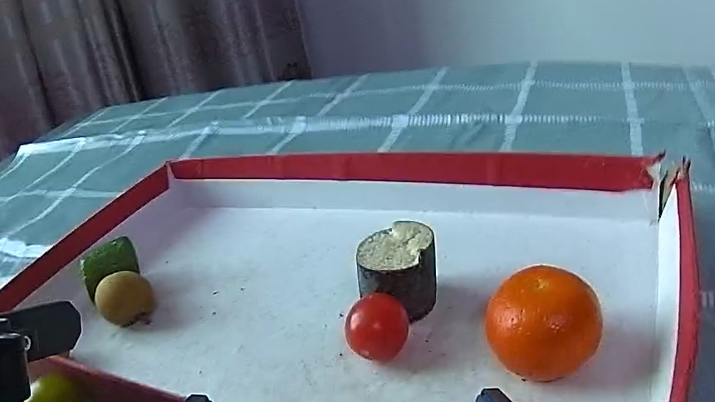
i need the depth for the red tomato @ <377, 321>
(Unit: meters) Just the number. 0.243
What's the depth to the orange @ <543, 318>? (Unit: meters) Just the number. 0.208
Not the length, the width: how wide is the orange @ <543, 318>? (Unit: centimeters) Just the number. 4.2
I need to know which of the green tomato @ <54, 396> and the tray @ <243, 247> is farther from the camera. tray
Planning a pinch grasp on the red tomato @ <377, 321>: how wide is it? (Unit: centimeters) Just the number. 2.6
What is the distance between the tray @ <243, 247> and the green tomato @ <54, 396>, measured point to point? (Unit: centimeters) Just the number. 15.5
